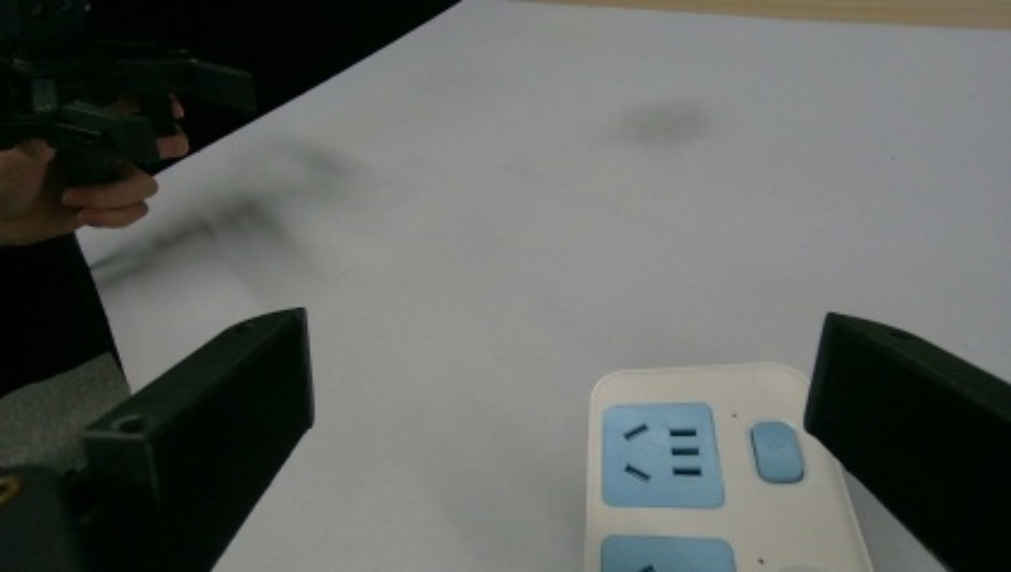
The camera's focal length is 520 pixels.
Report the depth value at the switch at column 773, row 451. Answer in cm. about 14.8 cm
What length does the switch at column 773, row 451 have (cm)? about 1.7 cm
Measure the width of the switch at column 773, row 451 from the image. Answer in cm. about 1.2 cm
